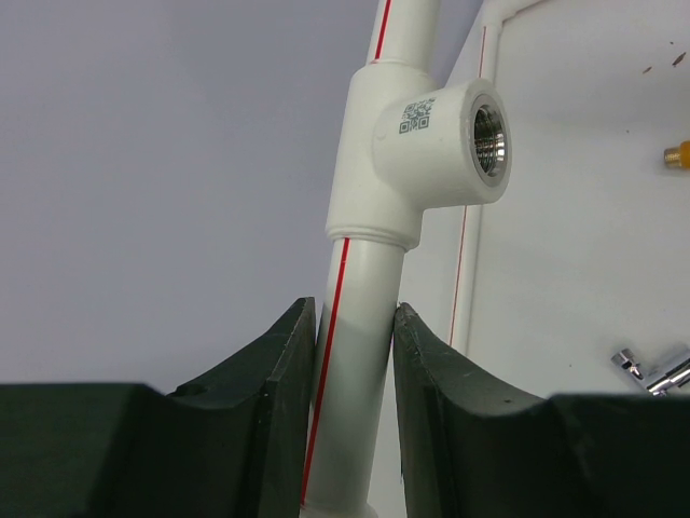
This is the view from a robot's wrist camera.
nearest to cam (pixel 334,201|pixel 41,31) = pixel 334,201
nearer item, pixel 41,135 vs pixel 459,285 = pixel 41,135
pixel 118,150 camera depth (m) = 0.45
distance from camera to pixel 654,325 (m) = 0.39
pixel 40,273 depth estimate (m) = 0.45
straight-line distance pixel 41,31 to pixel 334,201 (m) = 0.42
Distance (pixel 41,135, pixel 654,325) (m) = 0.62
